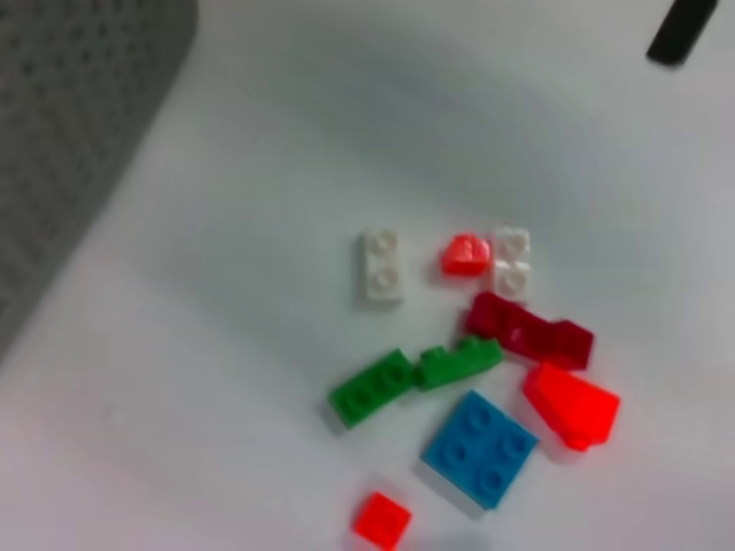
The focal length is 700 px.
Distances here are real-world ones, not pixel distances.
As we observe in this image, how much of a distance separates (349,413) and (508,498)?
0.066 meters

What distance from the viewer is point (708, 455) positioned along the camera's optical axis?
0.272m

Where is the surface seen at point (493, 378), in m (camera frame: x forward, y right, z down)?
(0.271, 0.052, 0.038)

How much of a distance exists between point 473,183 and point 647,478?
0.441ft

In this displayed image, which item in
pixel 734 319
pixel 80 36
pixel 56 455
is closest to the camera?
pixel 80 36

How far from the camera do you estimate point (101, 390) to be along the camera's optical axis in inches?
9.91

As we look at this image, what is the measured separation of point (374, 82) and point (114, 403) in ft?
0.562

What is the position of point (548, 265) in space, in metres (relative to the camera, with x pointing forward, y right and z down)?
(0.290, 0.078, -0.006)

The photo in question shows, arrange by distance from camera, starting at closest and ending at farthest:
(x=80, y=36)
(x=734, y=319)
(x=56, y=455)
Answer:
(x=80, y=36) → (x=56, y=455) → (x=734, y=319)

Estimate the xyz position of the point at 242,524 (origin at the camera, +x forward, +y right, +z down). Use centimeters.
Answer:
(24.3, -4.0, 8.4)

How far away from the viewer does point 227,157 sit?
28.8 cm

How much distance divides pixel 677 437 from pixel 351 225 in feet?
0.496

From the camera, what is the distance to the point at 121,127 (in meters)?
0.248

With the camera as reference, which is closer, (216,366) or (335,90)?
(216,366)

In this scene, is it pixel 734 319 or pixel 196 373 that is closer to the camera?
pixel 196 373

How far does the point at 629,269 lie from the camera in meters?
0.294

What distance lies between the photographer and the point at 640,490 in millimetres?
265

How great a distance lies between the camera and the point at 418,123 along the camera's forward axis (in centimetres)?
30.4

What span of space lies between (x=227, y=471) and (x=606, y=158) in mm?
206

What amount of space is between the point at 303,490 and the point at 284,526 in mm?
13

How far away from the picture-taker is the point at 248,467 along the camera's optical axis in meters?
0.249

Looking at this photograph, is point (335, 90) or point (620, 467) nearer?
point (620, 467)

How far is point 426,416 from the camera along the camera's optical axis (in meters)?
0.263
